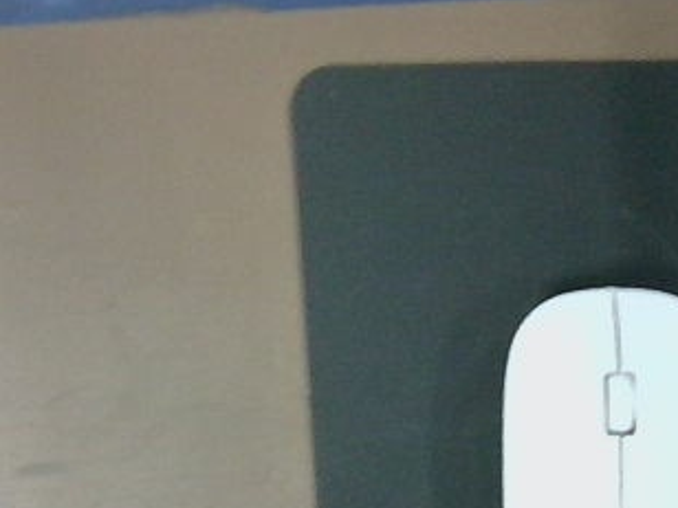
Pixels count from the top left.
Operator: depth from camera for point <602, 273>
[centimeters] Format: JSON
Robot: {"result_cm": 28.2}
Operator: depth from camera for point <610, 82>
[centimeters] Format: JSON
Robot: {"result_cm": 27.8}
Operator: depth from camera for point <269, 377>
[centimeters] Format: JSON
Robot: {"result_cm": 30.5}
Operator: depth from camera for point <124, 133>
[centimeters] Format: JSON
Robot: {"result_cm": 30.0}
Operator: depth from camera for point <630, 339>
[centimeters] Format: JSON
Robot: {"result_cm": 26.7}
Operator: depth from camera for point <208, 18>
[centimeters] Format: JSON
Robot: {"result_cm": 29.2}
